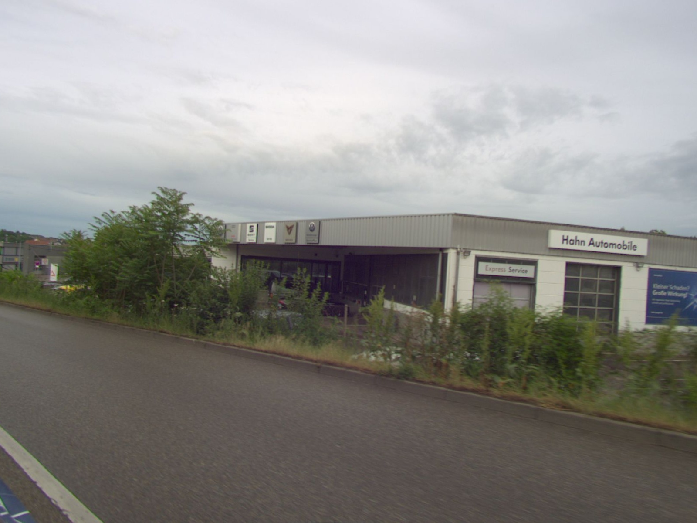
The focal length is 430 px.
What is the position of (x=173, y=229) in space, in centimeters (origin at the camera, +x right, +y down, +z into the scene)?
(-434, -78, 1059)

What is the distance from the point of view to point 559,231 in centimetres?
1922

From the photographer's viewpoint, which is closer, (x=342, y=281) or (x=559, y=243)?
(x=559, y=243)

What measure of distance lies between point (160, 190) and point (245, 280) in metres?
3.36

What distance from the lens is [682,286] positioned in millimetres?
21422

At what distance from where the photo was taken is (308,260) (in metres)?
33.9

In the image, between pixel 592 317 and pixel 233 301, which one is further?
pixel 233 301

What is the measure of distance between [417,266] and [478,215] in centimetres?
421

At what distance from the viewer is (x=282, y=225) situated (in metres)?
26.0

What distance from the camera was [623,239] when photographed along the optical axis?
2020 cm

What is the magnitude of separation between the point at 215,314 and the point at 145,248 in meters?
4.75

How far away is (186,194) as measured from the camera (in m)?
11.7

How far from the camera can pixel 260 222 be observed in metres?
27.6

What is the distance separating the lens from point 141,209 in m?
11.3

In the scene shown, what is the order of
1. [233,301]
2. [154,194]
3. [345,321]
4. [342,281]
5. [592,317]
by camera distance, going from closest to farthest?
[592,317]
[345,321]
[233,301]
[154,194]
[342,281]

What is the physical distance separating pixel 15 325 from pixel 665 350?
14.5 m

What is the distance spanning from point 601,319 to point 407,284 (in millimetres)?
16623

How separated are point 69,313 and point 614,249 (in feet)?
71.6

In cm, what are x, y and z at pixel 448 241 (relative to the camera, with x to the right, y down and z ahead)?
(411, -79, 1813)

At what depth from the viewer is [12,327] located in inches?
434

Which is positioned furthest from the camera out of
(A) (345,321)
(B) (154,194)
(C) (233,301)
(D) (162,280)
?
(D) (162,280)

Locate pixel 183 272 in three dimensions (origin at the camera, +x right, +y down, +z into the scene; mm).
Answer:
(-4816, 314, 12477)

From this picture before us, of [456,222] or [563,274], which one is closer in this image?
[456,222]
